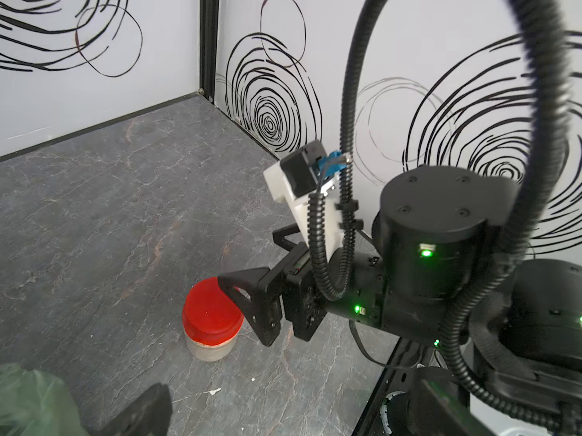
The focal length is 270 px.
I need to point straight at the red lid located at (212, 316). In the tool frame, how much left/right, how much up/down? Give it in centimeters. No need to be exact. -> Move 9cm to the left and 12cm down.
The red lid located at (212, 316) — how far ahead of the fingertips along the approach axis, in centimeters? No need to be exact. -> About 17cm.
